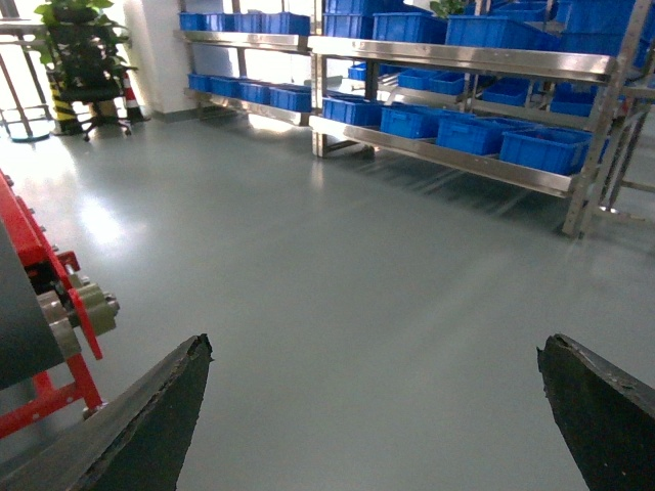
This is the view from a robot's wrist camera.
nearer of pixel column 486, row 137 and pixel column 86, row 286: pixel column 86, row 286
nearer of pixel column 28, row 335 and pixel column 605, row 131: pixel column 28, row 335
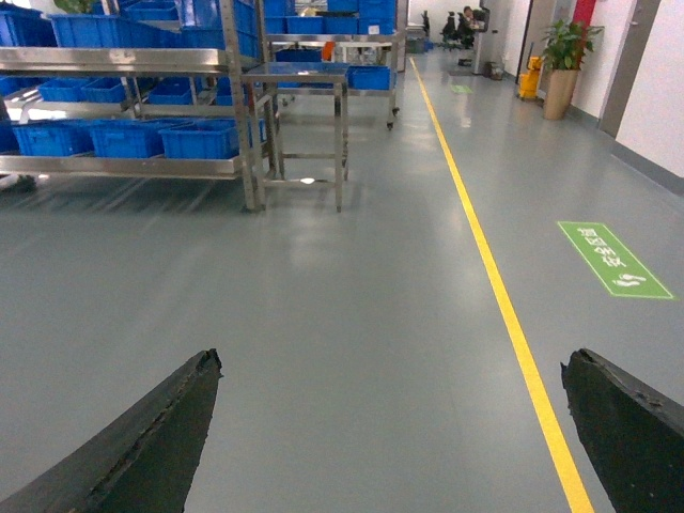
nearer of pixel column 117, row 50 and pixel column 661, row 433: pixel column 661, row 433
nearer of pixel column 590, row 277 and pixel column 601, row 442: pixel column 601, row 442
